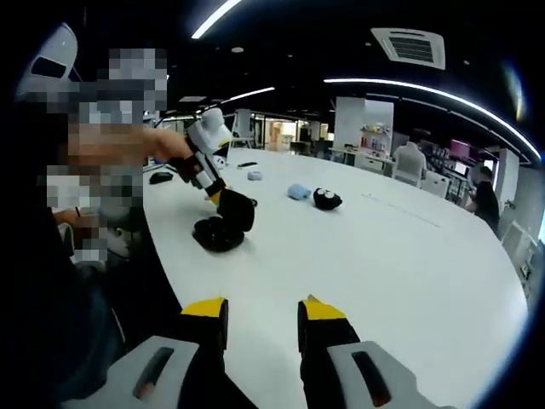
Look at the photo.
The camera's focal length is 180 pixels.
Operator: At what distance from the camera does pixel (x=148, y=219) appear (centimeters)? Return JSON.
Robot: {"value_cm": 32.5}
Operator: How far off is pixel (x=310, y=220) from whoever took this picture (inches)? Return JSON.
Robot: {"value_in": 13.7}
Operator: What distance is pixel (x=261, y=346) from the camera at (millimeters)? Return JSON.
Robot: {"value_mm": 127}
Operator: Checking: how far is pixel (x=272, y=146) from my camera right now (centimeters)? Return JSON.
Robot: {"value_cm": 566.5}
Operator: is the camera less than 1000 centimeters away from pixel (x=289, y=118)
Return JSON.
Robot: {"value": true}
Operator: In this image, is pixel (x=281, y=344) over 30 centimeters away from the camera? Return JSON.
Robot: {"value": false}
